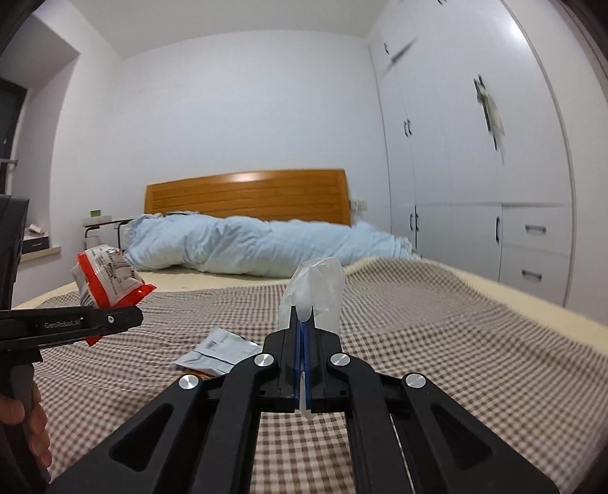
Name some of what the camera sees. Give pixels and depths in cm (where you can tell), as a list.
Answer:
- crumpled light blue duvet [257, 246]: 85.6 cm
- wooden headboard [245, 195]: 189.4 cm
- clear plastic bag [320, 289]

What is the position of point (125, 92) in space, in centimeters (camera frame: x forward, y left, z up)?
(162.7, 189.0, 165.6)

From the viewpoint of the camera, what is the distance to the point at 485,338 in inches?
12.11

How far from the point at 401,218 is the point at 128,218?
97.09 inches

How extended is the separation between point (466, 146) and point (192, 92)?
7.523ft

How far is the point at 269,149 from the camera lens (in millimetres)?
1946

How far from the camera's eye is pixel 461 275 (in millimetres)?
596

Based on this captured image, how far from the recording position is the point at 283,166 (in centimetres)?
197.7

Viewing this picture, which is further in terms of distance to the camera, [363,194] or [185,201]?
[363,194]

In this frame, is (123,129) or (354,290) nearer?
(354,290)

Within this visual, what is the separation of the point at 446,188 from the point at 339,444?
61.06 inches

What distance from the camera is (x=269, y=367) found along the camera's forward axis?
0.076 meters

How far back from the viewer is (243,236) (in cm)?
87.2

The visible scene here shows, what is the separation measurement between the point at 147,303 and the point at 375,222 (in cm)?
195.0

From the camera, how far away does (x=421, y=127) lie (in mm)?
1459

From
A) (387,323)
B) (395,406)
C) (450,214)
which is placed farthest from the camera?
(450,214)

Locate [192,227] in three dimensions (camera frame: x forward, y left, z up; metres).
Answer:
(1.044, 0.522, 0.091)

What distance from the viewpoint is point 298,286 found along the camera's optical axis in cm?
13.4
